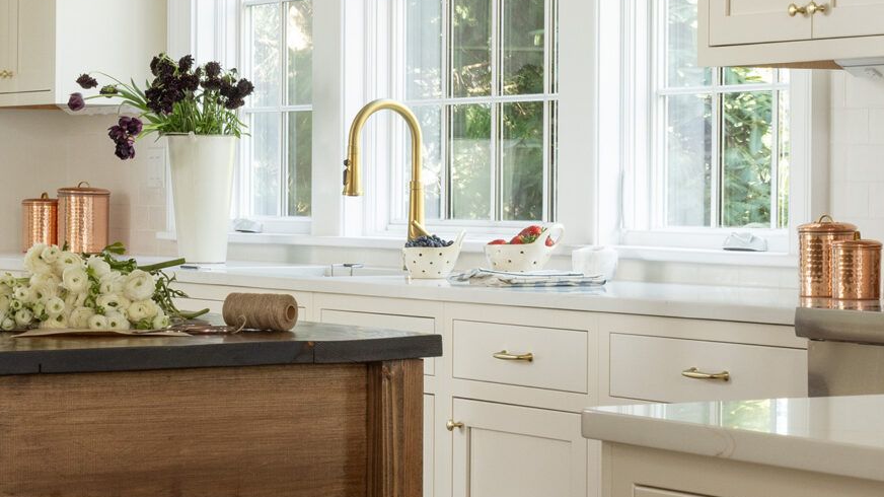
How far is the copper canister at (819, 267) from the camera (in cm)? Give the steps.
Edge pixels: (827, 216), (827, 302)
True size ~ 16.3 cm
Apparent size = 302 - 216 = 86 px
Focal length ~ 2440 px
Distance from the camera = focal length * true size / apparent size = 2440 * 16.3 / 86 = 462.5 cm
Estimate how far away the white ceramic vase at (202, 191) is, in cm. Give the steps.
Edge pixels: (201, 134), (195, 264)
True size ~ 35.2 cm
Apparent size = sqrt((201 - 195)**2 + (264 - 134)**2) = 130 px
Distance from the camera = focal length * true size / apparent size = 2440 * 35.2 / 130 = 660.7 cm
